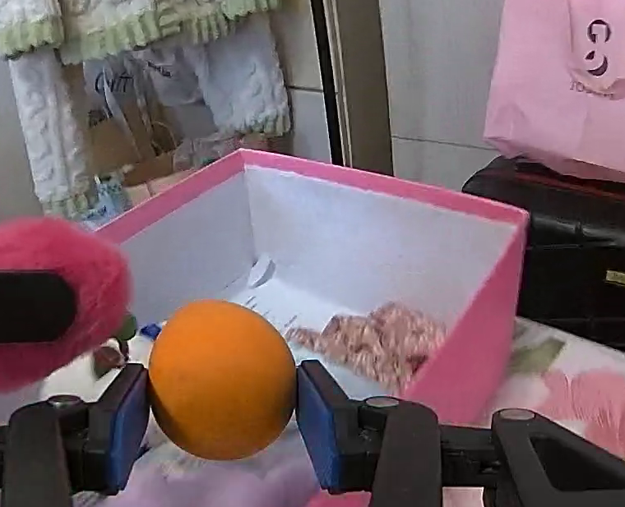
<question>What's the distance to the spot at pixel (458,223) from the camera position? Roughly is fine. Spell it out.</question>
<answer>thirty-four centimetres</answer>
<question>I'm wondering how far the spot at pixel (296,67) is from the spot at pixel (269,127). Roughly is fine. Spell it out.</question>
<answer>fifteen centimetres</answer>
<question>Give the depth of the spot at pixel (177,94) relative to the camera. Roughly is fine. Spell it out.</question>
<answer>one hundred fifty-one centimetres</answer>
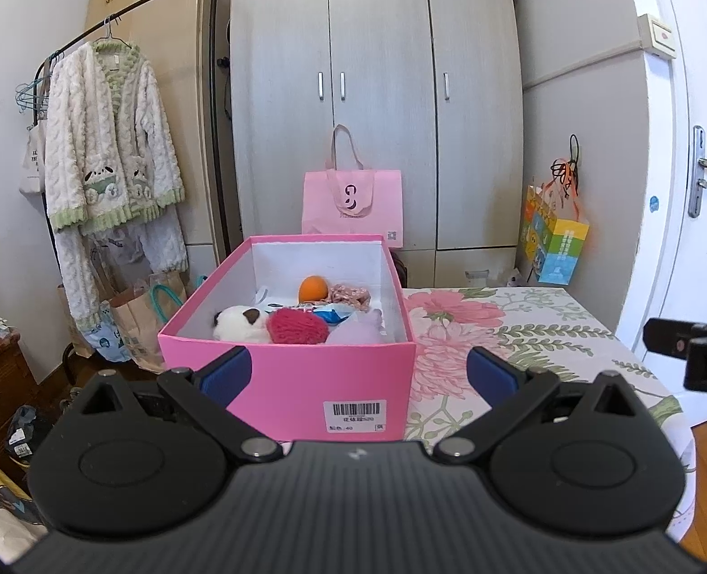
<question>What's the distance to the spot at pixel (521,293) from the camera position? Roughly is fine. Spell it out.</question>
<answer>fifty-four centimetres</answer>
<question>I'm wondering how far the spot at pixel (276,216) is from the spot at pixel (492,95). Roughly is fine. Spell it out.</question>
<answer>eighty-nine centimetres</answer>
<question>Give the depth of the spot at pixel (576,262) relative to the camera. Roughly is fine. Spell it out.</question>
<answer>seventy-seven centimetres</answer>
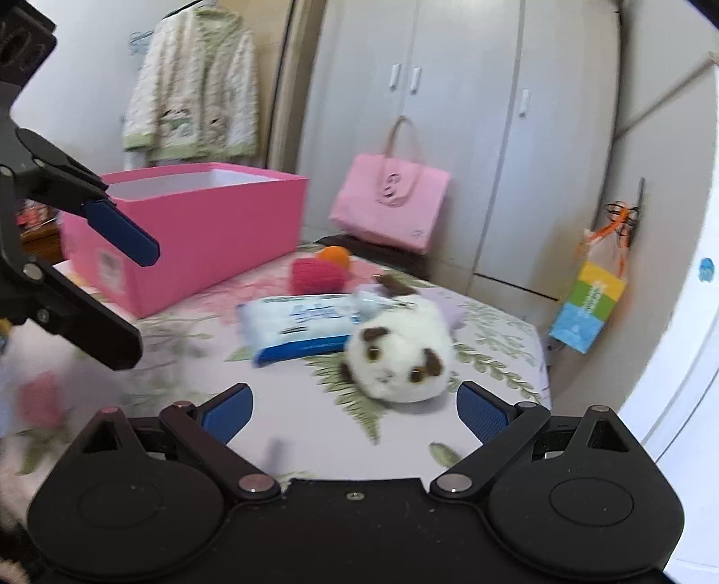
<question>What's the distance to the spot at pixel (370,443) from the camera position? Roughly is fine. Spell it out.</question>
<answer>twenty centimetres</answer>
<question>I'm wondering how far the spot at pixel (181,79) is from the spot at pixel (148,272). Roughly is fine. Spell it out.</question>
<answer>one hundred nine centimetres</answer>
<question>Give the depth of the spot at pixel (181,79) relative to the camera. Roughly is fine. Spell it out.</question>
<answer>eighty-six centimetres</answer>
